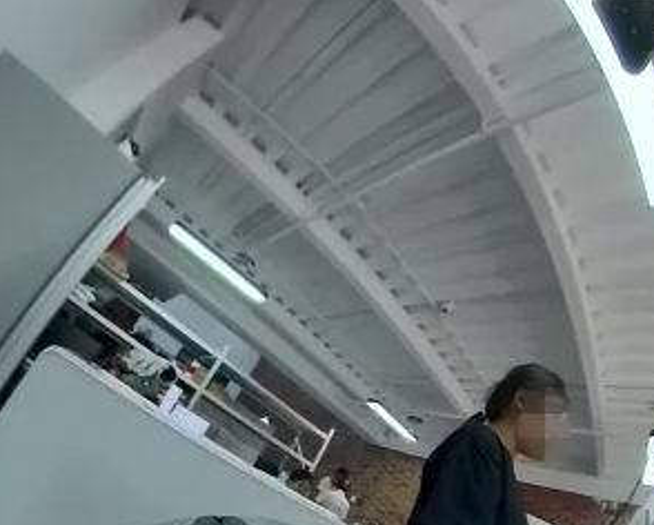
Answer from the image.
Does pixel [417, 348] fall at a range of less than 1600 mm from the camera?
no

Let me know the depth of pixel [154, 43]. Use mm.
1548 mm

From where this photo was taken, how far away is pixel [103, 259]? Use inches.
109.6 in

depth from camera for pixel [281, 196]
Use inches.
101.8 in

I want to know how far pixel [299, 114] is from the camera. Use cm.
221.5 cm

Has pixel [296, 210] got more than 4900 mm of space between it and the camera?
no

